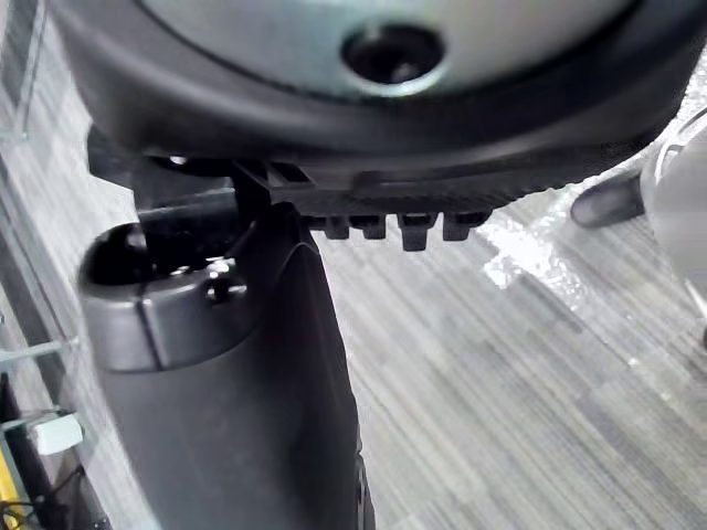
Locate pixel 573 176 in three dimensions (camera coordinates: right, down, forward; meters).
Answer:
(0.043, -0.019, 0.067)

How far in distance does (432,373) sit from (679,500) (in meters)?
0.480

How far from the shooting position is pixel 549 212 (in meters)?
0.572

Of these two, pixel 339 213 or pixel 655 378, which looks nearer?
pixel 339 213

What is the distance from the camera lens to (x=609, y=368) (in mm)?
584

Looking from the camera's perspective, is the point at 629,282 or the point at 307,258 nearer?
the point at 307,258

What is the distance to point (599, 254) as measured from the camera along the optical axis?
55.3 centimetres

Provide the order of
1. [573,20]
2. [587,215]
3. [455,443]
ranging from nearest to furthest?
[573,20] < [587,215] < [455,443]

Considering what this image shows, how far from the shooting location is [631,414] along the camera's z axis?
58.3 cm

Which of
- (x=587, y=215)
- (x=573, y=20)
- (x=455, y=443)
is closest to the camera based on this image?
(x=573, y=20)

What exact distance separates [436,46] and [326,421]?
67mm

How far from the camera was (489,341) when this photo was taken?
0.672 m

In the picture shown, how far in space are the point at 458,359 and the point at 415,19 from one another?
73.9 cm

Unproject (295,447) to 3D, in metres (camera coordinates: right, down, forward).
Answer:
(-0.012, 0.032, 0.060)

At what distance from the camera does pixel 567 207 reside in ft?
1.834

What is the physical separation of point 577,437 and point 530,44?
79.2 centimetres

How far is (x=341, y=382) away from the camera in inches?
3.13

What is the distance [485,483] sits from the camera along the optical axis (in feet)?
2.472

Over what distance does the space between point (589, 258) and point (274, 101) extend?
652 mm

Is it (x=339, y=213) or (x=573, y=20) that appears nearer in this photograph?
(x=573, y=20)

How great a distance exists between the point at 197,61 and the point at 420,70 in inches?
1.15

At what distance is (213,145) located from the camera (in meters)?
0.052

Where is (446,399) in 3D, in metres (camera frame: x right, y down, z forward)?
(0.195, 0.291, 0.750)
